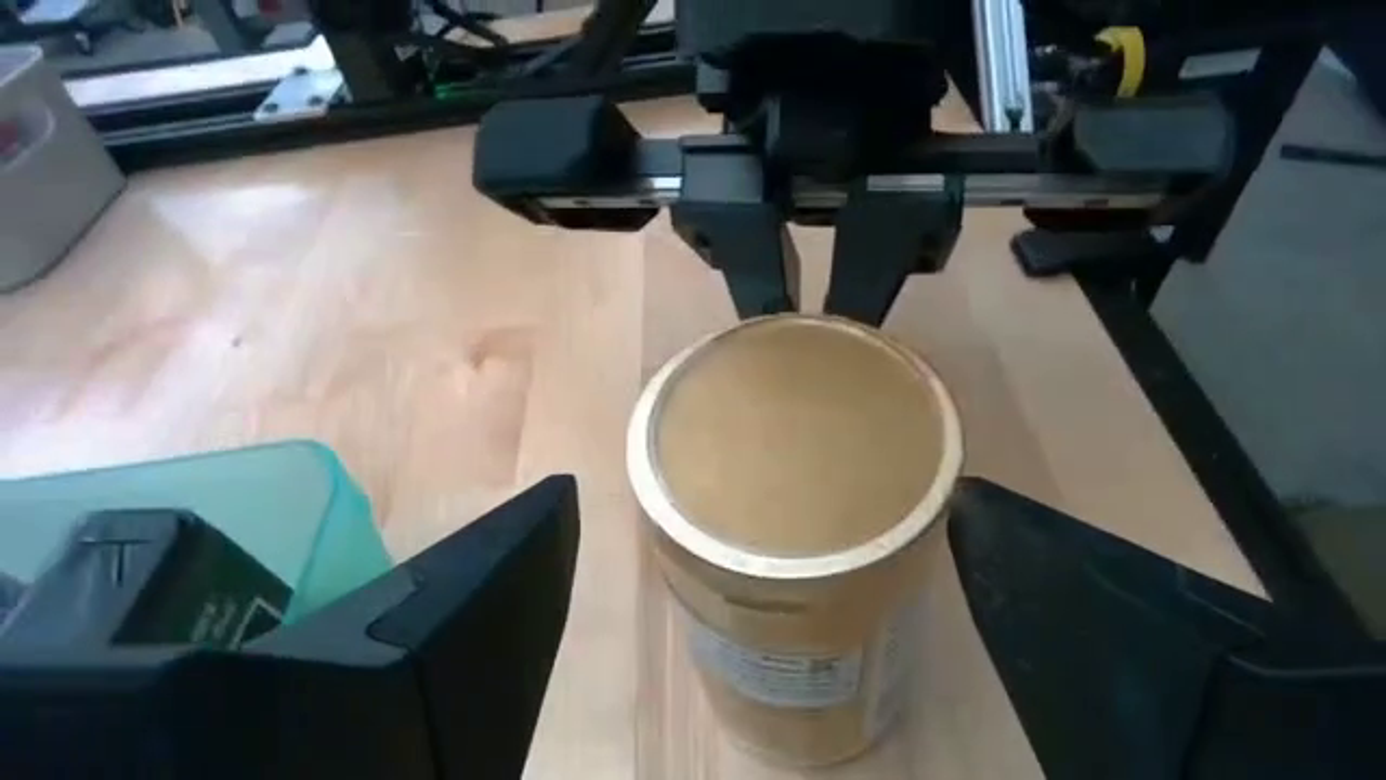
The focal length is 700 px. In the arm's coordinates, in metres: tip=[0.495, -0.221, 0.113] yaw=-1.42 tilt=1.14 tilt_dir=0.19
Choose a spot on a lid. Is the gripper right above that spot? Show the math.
Lid: at (795, 443)
Spot straight below the gripper: (764, 525)
Error right in the image ≈ 0.006 m
Error up in the image ≈ 0.015 m
Image right, in the arm's axes = (cos(yaw), sin(yaw)) = (cos(-1.42), sin(-1.42)) = (0.150, -0.989)
Image up, in the arm's axes = (-sin(yaw), cos(yaw)) = (0.989, 0.150)
Move = error right × image right + error up × image up = 0.006 × (0.150, -0.989) + 0.015 × (0.989, 0.150) = (0.016, -0.004) m
Target = tip + move = (0.495, -0.221) + (0.016, -0.004) = (0.511, -0.225) m
Distance to move = √(0.016² + (-0.004)²) = 0.016 m
Lined up (within 0.02 m)? 0.016 < 0.02, so yes
